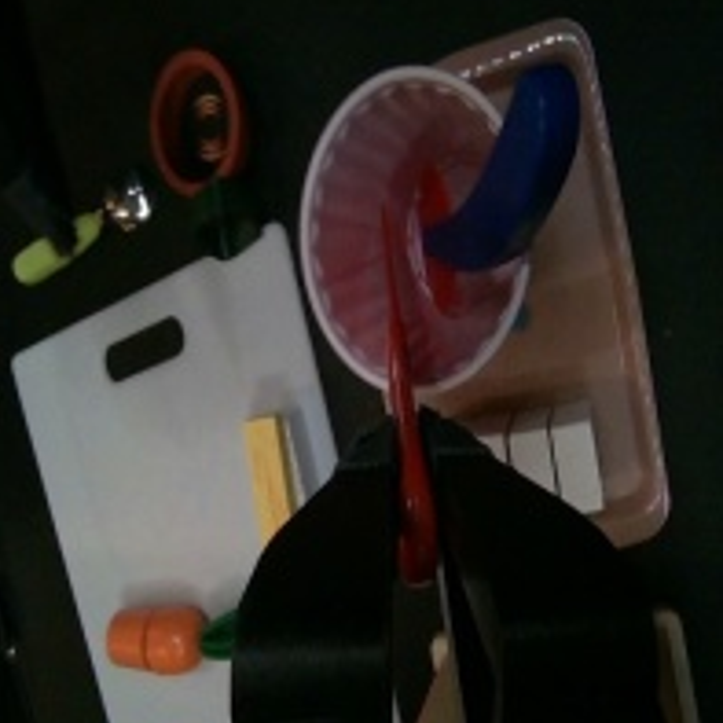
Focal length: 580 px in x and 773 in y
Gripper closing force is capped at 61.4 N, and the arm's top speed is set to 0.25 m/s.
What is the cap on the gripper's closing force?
The gripper's closing force is capped at 61.4 N.
Okay, the spot at pixel (567, 244) versus the spot at pixel (284, 196): which one's closer to the camera?
The spot at pixel (567, 244)
camera to the spot at pixel (655, 563) longer than camera to the spot at pixel (82, 93)? Write 1 for yes and 0 for no.
0
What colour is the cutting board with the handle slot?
White
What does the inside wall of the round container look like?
The inside wall has ridges running down it.
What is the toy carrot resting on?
The toy carrot is on the cutting board.
Find the distance between the spot at (412, 478) and the camera. Give it in m.
0.115 m
